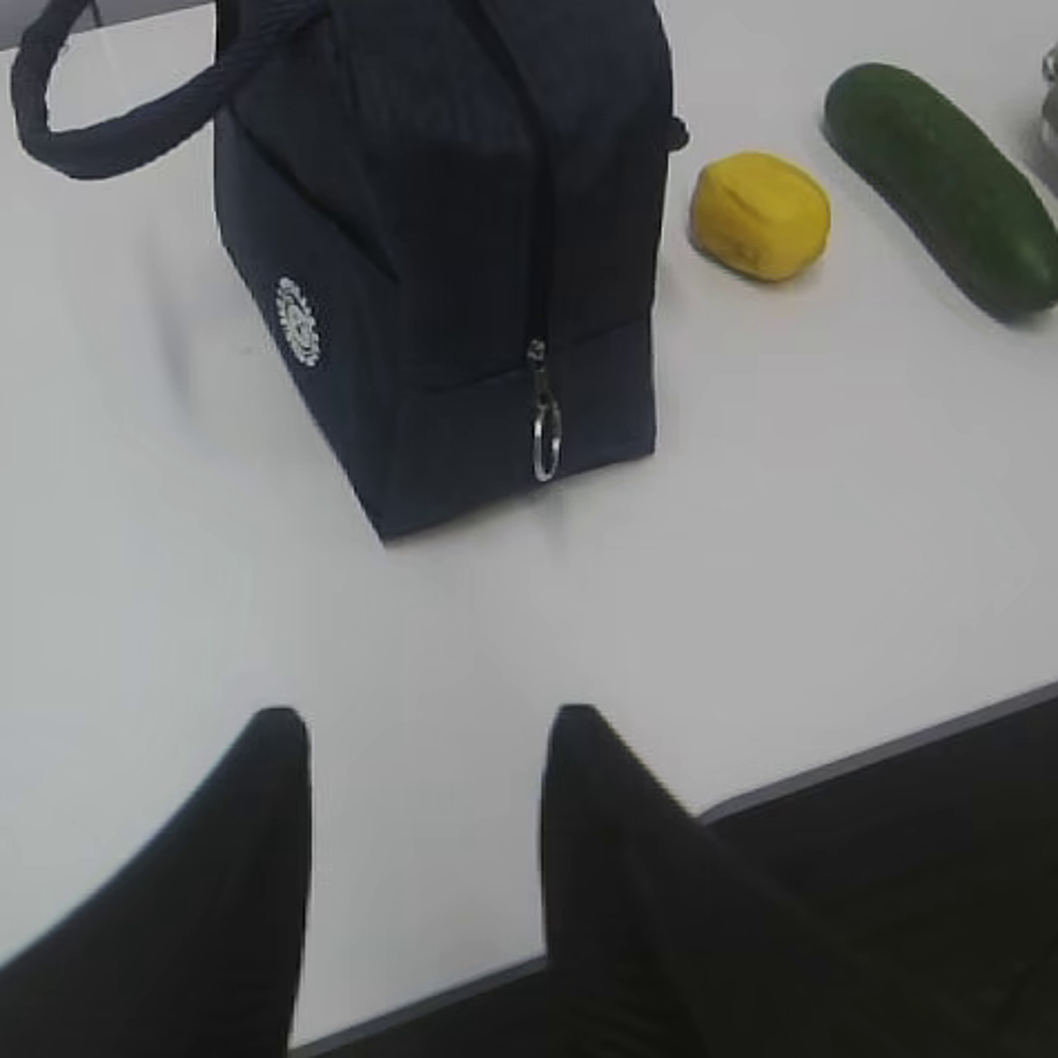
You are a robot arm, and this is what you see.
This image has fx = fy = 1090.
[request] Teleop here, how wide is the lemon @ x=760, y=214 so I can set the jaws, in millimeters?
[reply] 69
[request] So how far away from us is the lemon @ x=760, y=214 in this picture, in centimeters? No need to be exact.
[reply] 51
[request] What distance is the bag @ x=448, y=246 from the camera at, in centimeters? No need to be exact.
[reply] 35
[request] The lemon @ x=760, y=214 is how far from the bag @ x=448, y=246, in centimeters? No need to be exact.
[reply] 22
